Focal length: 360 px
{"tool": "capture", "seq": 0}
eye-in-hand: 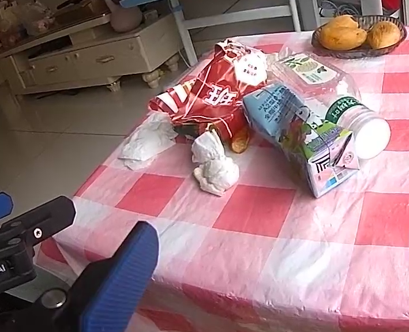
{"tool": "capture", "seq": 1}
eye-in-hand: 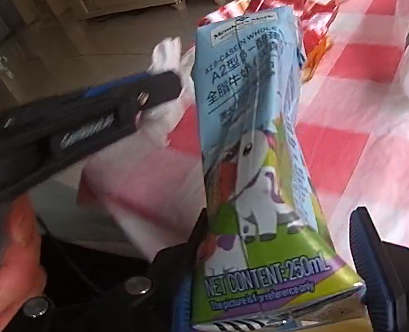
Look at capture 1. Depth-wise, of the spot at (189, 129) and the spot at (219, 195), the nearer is the spot at (219, 195).
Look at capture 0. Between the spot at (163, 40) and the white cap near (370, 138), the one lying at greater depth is the spot at (163, 40).
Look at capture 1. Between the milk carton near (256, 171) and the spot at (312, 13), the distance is 243mm.
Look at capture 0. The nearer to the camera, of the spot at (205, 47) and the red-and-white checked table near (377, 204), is the red-and-white checked table near (377, 204).
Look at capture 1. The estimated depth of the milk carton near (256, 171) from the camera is 95mm.
